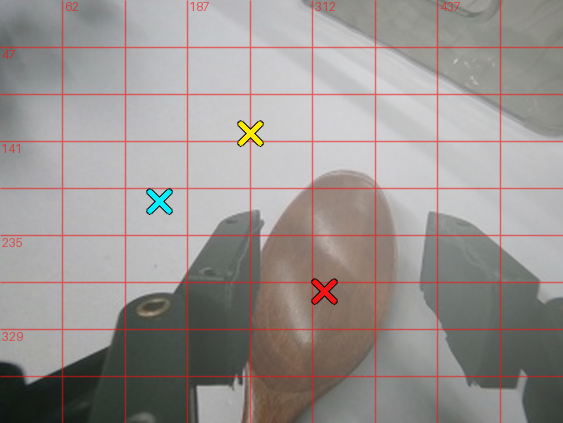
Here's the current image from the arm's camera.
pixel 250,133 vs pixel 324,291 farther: Pixel 250,133
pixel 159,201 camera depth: 15.8 centimeters
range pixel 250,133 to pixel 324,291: 8.2 centimeters
